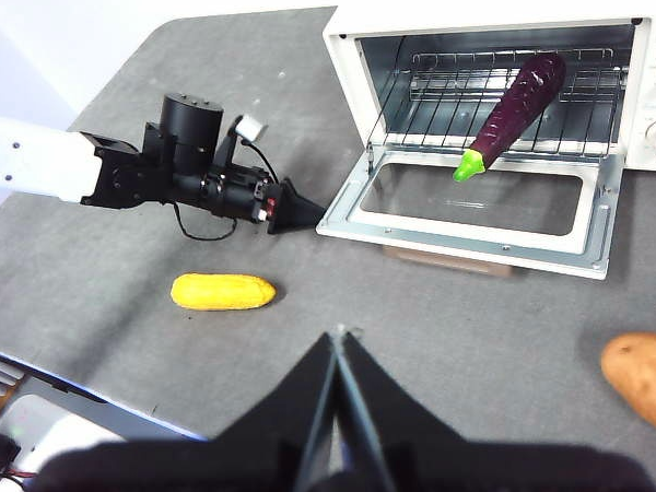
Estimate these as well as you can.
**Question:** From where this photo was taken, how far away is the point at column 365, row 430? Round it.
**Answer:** 9 centimeters

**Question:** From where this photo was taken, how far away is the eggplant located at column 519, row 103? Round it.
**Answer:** 48 centimeters

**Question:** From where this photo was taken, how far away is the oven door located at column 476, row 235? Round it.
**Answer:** 50 centimeters

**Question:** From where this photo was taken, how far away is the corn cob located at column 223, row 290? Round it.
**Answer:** 57 centimeters

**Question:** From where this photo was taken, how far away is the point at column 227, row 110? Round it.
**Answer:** 84 centimeters

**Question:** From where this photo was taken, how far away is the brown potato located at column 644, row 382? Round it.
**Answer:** 36 centimeters

